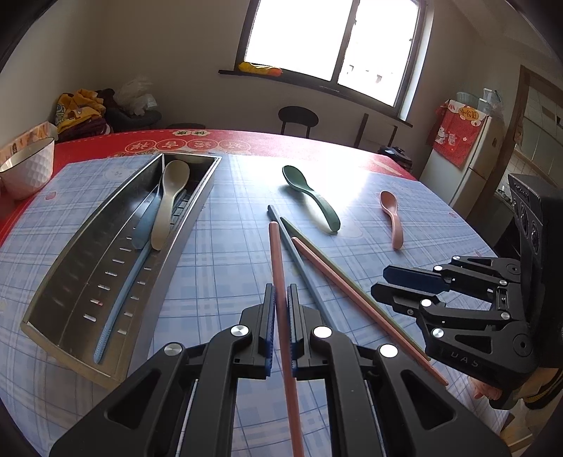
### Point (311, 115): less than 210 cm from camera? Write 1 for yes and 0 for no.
1

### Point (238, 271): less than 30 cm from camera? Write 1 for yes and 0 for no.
1

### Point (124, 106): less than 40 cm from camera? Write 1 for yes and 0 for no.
0

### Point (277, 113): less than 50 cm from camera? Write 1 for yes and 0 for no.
0

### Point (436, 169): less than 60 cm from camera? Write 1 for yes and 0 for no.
0

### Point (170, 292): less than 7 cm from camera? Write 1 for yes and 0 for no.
0

